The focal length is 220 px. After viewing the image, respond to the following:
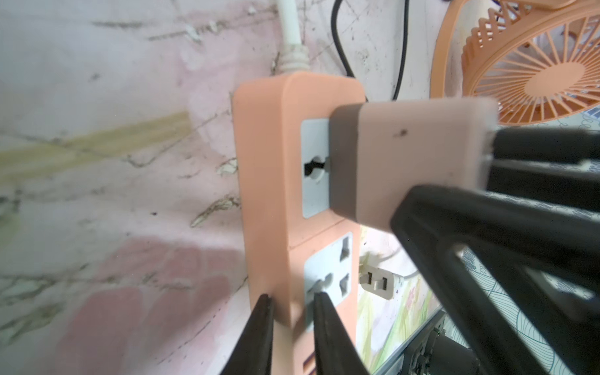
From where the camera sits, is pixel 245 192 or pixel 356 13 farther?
pixel 356 13

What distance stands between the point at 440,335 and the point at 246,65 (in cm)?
46.8

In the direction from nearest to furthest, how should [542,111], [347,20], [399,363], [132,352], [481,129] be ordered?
1. [481,129]
2. [132,352]
3. [347,20]
4. [542,111]
5. [399,363]

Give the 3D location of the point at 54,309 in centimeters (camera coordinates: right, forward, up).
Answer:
(-6.9, 6.1, -3.2)

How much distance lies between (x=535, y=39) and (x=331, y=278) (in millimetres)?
257

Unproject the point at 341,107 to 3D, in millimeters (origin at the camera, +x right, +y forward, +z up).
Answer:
(15, 81, 27)

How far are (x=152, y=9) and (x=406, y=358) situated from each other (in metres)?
0.425

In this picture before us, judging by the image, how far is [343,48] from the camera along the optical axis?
12.7cm

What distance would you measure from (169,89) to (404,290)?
0.313 meters

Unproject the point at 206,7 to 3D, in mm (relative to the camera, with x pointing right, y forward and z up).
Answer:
(-32, 74, 58)

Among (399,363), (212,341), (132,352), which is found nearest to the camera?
(132,352)

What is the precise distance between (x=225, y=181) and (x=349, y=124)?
53 mm

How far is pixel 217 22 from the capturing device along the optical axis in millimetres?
77

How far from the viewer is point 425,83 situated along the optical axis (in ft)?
0.723

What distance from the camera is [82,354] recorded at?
0.067m

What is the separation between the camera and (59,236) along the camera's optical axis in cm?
5.9

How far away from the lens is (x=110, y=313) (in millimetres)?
70

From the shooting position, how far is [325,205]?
0.291 feet

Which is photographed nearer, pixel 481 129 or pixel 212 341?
pixel 481 129

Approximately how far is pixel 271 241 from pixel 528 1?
26.8 cm

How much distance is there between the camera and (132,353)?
7.7 centimetres

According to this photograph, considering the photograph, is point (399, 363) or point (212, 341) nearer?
point (212, 341)

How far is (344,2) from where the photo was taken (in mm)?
120
